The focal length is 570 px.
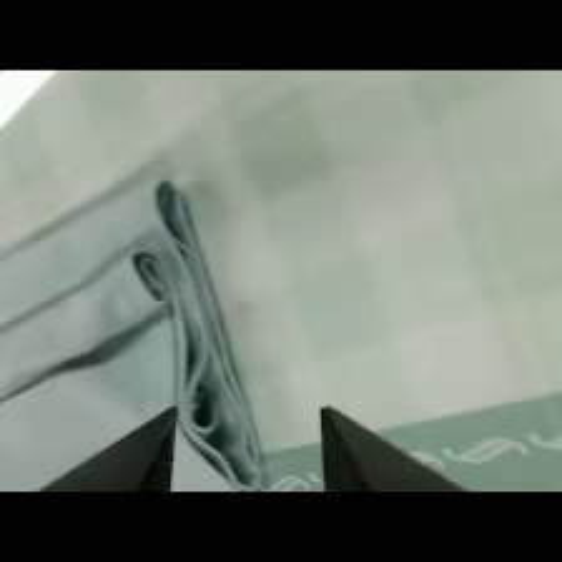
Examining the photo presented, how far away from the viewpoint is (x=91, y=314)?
34.5 centimetres

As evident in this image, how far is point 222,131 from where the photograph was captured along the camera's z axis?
0.892ft

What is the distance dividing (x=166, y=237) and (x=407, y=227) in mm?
125

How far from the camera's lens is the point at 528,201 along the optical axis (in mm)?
212

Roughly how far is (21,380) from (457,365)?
0.299 m

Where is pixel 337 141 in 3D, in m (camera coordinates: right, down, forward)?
(0.040, -0.072, 0.244)

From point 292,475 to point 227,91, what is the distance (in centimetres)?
19.5

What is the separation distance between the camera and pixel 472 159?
0.218 meters

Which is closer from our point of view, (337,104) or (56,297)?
(337,104)

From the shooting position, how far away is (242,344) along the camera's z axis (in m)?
0.294

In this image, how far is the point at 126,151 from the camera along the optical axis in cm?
30.6

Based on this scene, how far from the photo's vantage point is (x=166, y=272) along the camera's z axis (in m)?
0.307

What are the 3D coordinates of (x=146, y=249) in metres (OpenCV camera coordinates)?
(-0.052, -0.034, 0.310)

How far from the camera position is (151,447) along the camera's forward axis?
6.20 inches

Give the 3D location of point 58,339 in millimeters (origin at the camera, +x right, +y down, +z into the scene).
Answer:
(-120, 18, 372)

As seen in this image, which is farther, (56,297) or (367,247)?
(56,297)

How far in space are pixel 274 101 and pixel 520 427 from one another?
0.568ft

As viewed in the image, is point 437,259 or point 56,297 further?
point 56,297

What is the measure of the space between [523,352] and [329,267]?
86 millimetres

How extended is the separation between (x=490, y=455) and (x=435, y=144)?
13.2cm

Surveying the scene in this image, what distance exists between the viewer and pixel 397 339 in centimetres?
25.0
